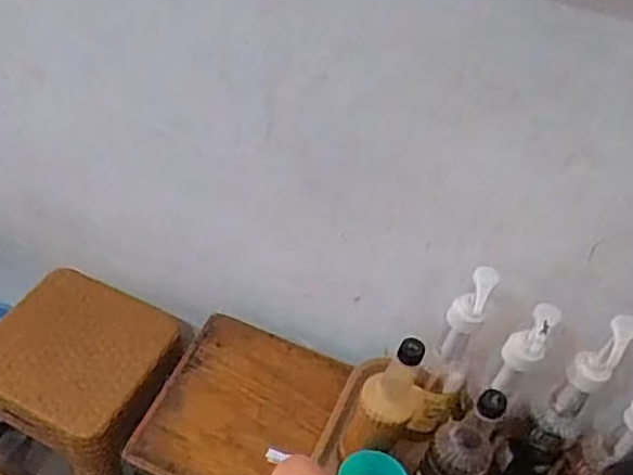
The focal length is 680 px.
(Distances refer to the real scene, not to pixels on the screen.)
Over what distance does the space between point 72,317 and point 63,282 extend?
3.30 inches

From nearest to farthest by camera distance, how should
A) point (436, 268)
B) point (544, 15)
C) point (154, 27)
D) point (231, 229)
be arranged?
point (544, 15)
point (154, 27)
point (436, 268)
point (231, 229)

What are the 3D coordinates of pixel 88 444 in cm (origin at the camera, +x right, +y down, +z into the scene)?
(-34.8, 31.5, 98.7)

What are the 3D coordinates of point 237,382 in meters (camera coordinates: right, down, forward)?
(-0.124, 0.228, 1.047)

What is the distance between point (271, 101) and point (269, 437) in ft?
1.61

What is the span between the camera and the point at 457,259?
3.192ft

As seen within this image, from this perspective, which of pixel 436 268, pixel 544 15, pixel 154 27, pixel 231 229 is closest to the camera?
pixel 544 15

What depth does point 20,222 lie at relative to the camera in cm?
129.5

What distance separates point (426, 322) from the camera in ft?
3.52

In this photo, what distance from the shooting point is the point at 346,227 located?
1013 mm

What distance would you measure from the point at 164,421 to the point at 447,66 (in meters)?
0.62

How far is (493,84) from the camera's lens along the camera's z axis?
2.535 ft

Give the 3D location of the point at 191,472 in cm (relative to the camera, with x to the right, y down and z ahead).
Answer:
(-17.8, 33.4, 93.1)

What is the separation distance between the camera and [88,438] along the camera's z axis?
98.1 cm

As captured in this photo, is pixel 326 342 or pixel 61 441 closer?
pixel 61 441

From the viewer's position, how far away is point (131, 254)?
1.23 m

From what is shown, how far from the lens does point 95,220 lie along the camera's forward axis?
121.9 centimetres

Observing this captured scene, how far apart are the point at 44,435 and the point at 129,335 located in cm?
21.0

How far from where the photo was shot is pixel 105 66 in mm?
977

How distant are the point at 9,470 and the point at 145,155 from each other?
0.76 metres

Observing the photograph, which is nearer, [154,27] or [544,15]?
[544,15]

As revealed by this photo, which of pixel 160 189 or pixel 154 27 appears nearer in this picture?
pixel 154 27

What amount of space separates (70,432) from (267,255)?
0.41m
